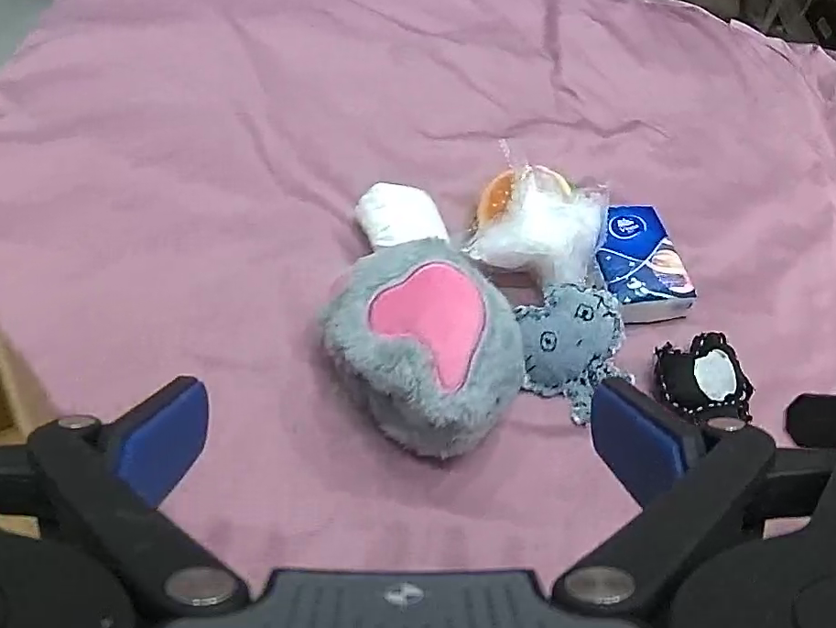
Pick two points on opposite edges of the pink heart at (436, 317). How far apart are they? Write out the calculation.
Physical size ~ 4.4 cm
Endpoints: (396, 283), (476, 350)
Apparent size = sqrt((476 - 396)**2 + (350 - 283)**2) = 104 px
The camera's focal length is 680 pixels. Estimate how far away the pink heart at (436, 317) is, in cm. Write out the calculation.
Depth = focal length * physical size / apparent size = 680 * 4.4 / 104 = 28.8 cm
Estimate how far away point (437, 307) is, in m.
0.278
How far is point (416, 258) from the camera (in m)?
0.292
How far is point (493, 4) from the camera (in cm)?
54.5
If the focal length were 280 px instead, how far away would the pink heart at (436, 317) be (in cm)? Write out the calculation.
Depth = focal length * physical size / apparent size = 280 * 4.4 / 104 = 11.8 cm
